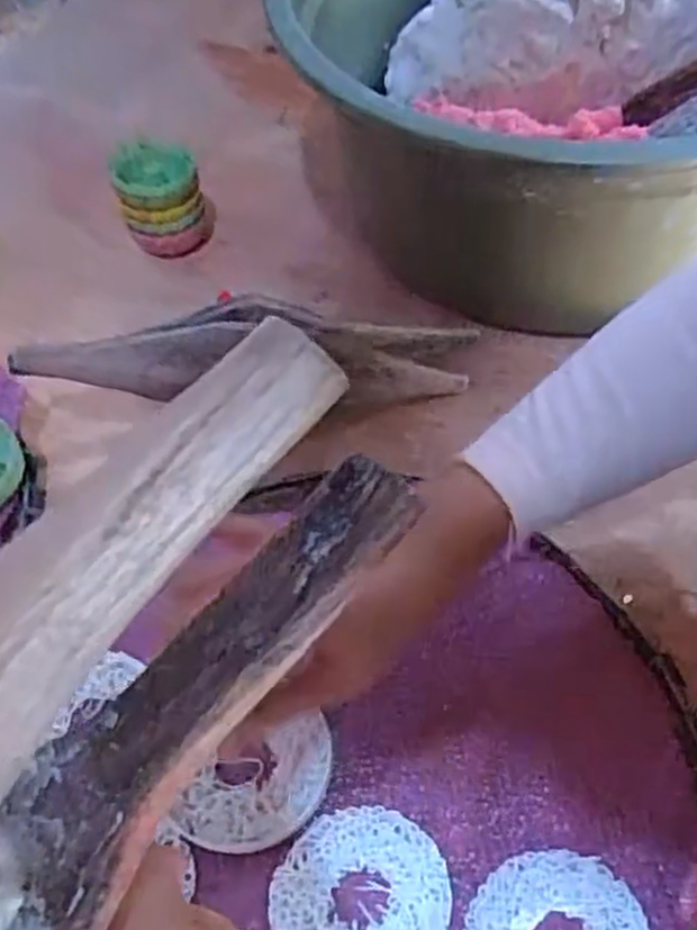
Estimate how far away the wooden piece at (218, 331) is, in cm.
50.2
